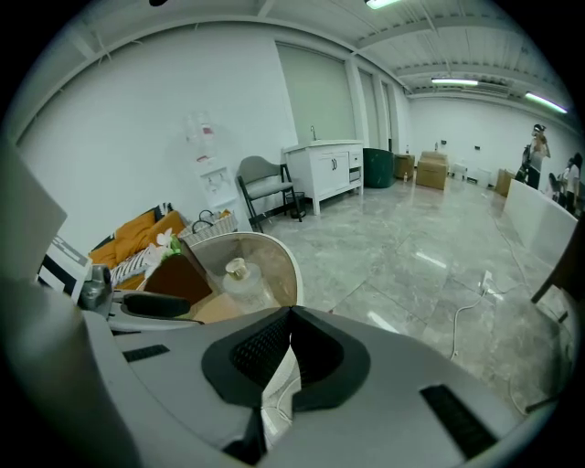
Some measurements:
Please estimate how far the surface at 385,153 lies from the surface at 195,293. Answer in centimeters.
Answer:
254.4 cm
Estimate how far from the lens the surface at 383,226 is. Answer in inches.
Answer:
45.8 in
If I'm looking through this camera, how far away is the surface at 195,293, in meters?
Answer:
0.261 m
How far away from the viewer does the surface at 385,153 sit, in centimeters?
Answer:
165.2 cm
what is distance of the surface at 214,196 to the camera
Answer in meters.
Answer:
1.124 m
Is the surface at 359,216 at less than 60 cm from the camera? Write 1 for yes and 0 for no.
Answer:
0
